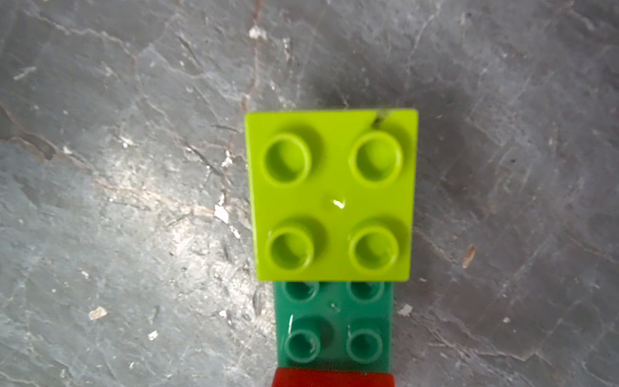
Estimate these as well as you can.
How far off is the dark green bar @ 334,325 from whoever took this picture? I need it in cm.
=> 9.1 centimetres
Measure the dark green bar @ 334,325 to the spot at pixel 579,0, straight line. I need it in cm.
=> 9.9 centimetres
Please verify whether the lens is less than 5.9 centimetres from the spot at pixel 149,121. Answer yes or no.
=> no
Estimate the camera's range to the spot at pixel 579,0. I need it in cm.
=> 9.8 centimetres
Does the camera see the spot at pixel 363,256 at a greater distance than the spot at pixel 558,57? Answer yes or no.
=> no
